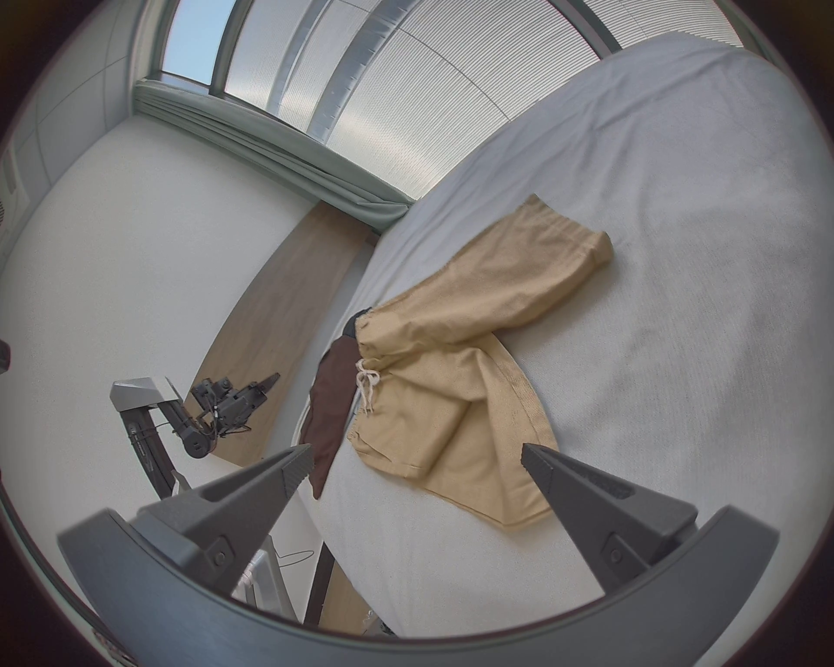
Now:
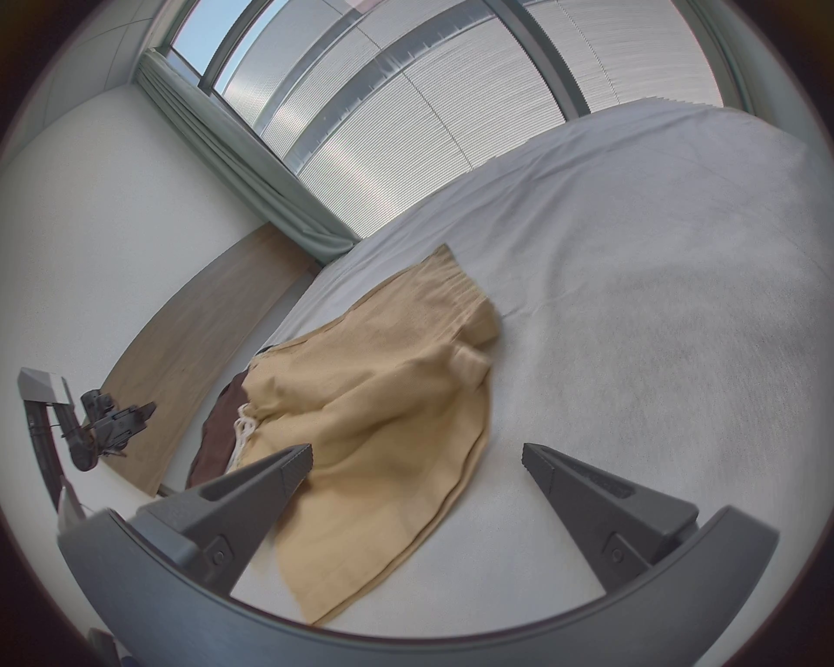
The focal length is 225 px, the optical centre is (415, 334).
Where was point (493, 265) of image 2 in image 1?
[589, 208]
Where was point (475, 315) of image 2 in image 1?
[599, 243]
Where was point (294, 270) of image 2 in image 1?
[354, 242]
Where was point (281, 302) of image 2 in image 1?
[349, 274]
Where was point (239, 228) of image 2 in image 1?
[293, 213]
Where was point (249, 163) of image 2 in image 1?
[289, 150]
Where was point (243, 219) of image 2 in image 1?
[295, 204]
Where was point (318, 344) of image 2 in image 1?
[431, 294]
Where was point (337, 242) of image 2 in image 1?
[391, 208]
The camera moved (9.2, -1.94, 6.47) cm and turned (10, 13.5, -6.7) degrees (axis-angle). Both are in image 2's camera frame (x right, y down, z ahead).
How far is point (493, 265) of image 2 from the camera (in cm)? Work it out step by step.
In image 1: (589, 208)
Lens distortion: too large to triangulate
Depth by eye ≈ 21.5 cm
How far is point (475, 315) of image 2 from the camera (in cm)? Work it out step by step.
In image 1: (599, 243)
Lens distortion: too large to triangulate
Depth by eye ≈ 14.0 cm
